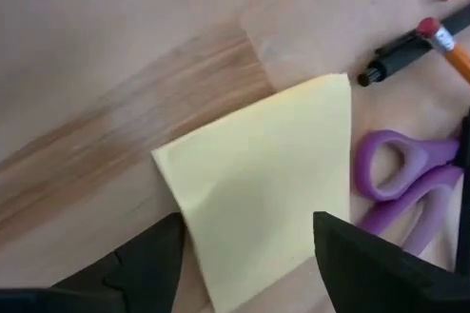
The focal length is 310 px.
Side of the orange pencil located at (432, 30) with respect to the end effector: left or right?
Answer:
right
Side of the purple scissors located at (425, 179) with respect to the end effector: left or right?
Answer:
right
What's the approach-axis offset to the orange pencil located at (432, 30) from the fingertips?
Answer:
5.2 cm
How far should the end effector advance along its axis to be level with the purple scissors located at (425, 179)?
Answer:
5.5 cm
